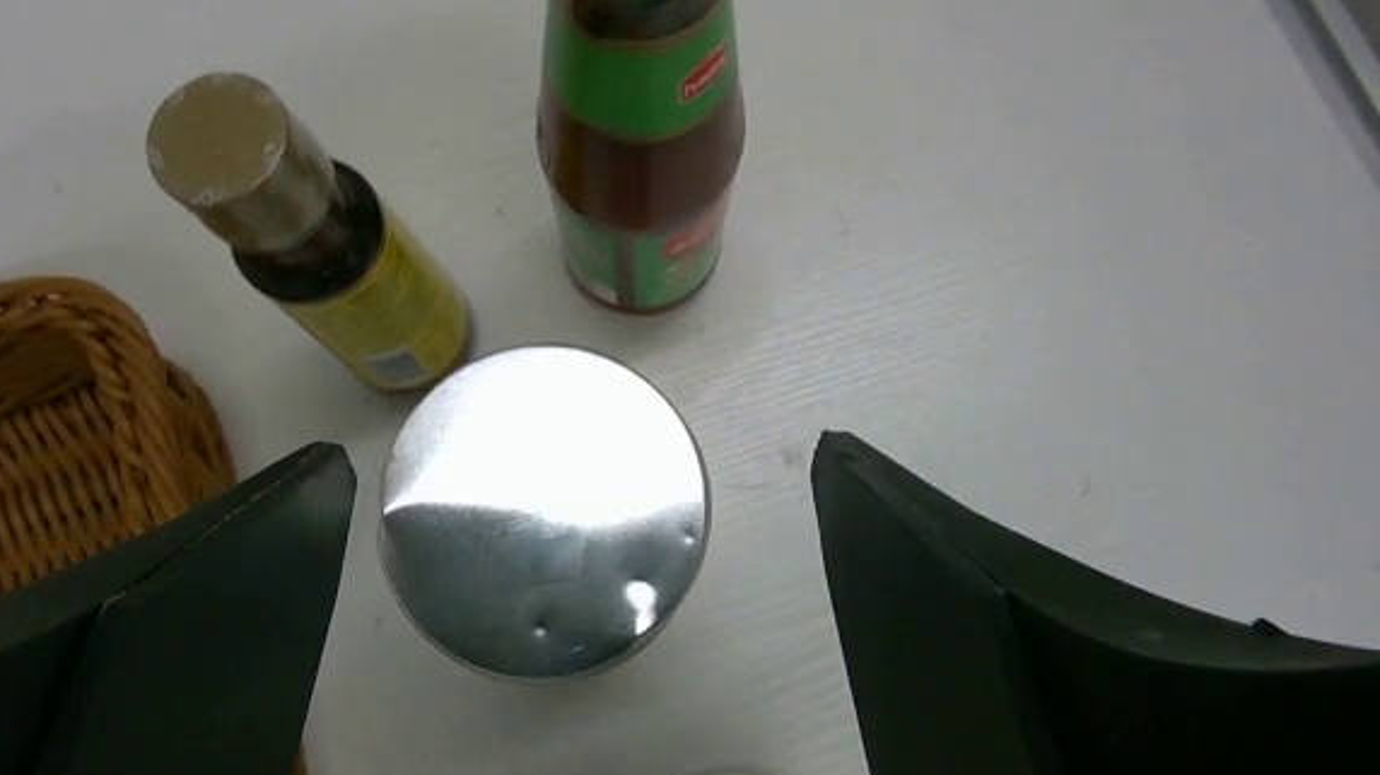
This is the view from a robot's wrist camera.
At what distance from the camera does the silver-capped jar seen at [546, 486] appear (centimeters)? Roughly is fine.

16 centimeters.

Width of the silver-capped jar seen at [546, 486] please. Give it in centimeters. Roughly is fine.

6 centimeters.

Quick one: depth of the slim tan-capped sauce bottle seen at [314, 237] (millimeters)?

205 millimeters.

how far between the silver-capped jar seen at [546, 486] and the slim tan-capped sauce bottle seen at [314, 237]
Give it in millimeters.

83 millimeters.

